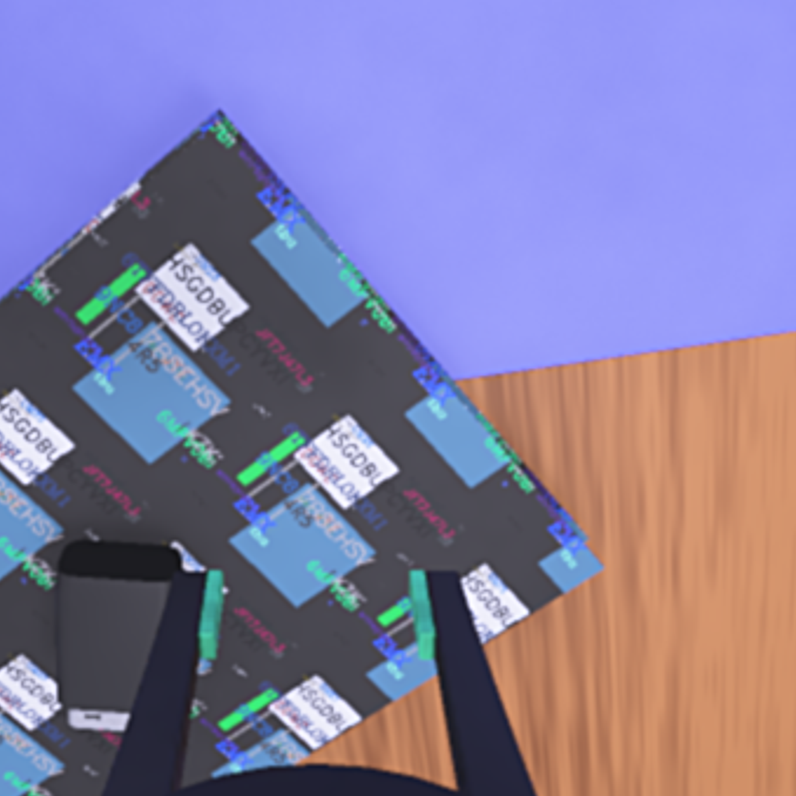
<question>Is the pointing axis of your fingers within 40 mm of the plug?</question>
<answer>No</answer>
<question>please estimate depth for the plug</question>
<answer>186 mm</answer>
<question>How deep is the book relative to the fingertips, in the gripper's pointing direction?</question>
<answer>42 mm</answer>
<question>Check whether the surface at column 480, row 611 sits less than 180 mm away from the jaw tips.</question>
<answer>Yes</answer>
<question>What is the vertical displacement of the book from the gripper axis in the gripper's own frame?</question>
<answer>3 mm up</answer>
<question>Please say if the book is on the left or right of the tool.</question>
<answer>Left</answer>
